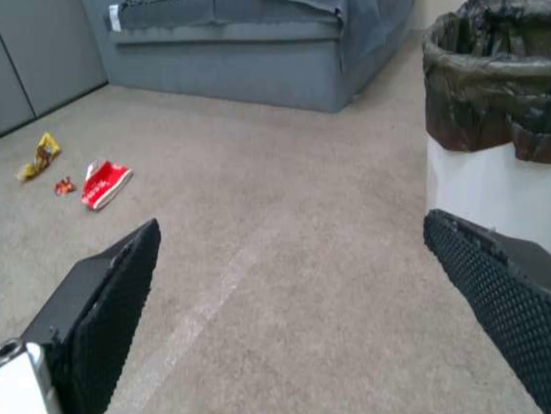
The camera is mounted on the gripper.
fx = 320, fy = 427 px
depth check: the yellow wrapper @ <39, 157> beyond point <400, 51>? Write 1 for yes and 0 for no.
0
How much distance separates the camera from the red-and-white packet @ <104, 183>, in inches?
Roughly 33in
Need depth of point <241, 151> from the camera. Give it in inches.
Roughly 35in
So how far away from us is point <244, 311> in this picture, in inches?
Roughly 19in
In this image, which is closer: point <142, 130> or point <52, 15>?
Point <142, 130>
